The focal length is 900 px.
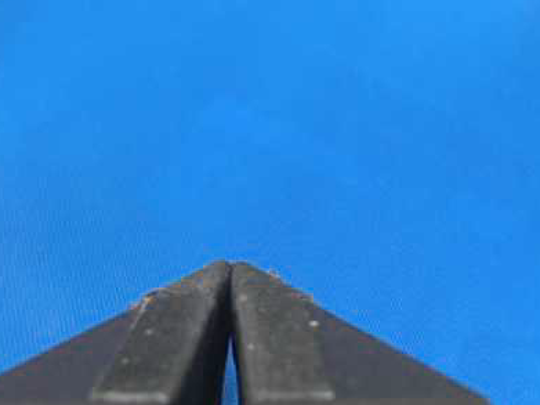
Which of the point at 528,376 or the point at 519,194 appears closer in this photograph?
the point at 528,376

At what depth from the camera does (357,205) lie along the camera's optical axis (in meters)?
0.322

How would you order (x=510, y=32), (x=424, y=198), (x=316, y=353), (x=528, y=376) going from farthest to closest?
(x=510, y=32) → (x=424, y=198) → (x=528, y=376) → (x=316, y=353)

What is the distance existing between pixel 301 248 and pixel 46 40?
0.130 m

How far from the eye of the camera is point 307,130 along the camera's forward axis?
0.343 m

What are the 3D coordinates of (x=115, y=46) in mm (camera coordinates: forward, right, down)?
(351, -60, -60)

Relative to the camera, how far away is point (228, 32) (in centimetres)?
37.3

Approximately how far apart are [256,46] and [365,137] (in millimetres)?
62

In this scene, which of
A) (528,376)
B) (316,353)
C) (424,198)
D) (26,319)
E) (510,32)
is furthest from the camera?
(510,32)

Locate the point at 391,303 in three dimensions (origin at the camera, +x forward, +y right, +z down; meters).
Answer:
(0.294, 0.040, 0.033)

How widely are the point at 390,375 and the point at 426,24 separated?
340mm

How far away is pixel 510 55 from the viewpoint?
41.0 cm

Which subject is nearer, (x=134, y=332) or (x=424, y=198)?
(x=134, y=332)

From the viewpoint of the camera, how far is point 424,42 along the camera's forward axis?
0.401 meters

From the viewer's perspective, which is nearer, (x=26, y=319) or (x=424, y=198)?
(x=26, y=319)

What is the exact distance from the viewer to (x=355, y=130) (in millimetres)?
350

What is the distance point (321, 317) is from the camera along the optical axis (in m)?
0.114

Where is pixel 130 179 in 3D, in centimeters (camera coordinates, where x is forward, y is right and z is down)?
(30.5, -4.7, -0.8)

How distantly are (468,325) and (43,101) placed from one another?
16.7 cm

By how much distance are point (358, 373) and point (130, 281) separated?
19.2cm

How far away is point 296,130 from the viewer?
34.2cm

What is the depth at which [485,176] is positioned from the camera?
1.144ft

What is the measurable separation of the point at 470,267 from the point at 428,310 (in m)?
0.028
